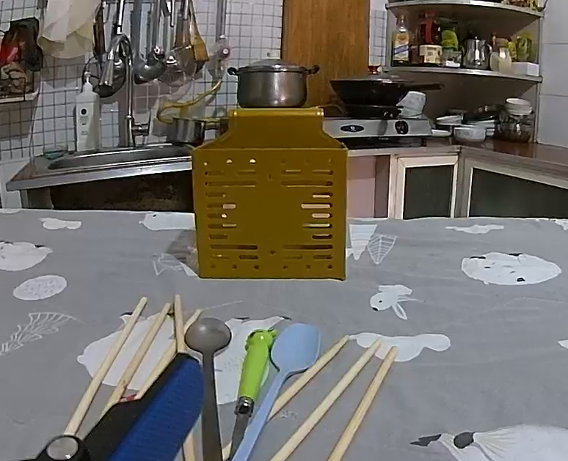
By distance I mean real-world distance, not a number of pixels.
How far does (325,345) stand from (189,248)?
26.0cm

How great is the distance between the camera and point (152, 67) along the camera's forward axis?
1.555m

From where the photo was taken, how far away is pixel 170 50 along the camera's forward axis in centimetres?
161.6

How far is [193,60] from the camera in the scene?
5.400 feet

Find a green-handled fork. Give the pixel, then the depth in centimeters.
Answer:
(242,415), 25.5 centimeters

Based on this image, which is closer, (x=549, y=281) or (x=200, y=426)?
(x=200, y=426)

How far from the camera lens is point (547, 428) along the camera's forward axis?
0.215 meters

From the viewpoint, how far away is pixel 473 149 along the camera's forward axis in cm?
156.0

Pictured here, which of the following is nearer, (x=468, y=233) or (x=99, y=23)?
(x=468, y=233)

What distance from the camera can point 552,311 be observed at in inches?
13.89

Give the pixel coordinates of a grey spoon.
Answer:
[208, 376]

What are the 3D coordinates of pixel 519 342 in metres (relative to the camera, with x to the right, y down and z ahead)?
(0.181, 0.091, 0.312)

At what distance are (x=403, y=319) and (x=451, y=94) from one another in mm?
2104

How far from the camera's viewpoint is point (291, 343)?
0.325 metres

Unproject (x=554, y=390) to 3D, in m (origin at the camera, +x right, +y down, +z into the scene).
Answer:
(0.174, 0.110, 0.247)

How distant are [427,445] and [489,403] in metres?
0.058

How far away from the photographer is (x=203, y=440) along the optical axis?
0.233m

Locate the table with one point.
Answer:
[534,327]

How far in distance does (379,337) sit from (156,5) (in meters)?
1.632

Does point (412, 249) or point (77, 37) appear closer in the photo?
point (412, 249)
